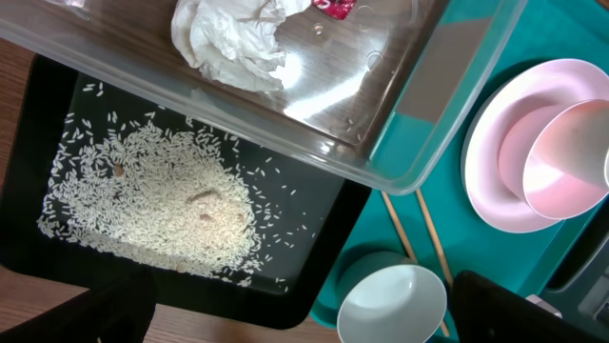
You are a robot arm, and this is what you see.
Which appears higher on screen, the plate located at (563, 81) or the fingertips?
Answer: the plate located at (563, 81)
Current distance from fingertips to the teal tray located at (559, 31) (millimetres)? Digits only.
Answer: 376
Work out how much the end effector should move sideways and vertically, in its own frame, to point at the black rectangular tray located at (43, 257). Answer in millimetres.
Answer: left by 236, then down by 118
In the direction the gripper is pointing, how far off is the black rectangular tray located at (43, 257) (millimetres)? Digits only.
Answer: 142
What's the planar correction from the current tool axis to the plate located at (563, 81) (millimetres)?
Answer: right by 259, then up by 19
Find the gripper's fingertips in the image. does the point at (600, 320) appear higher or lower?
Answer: lower
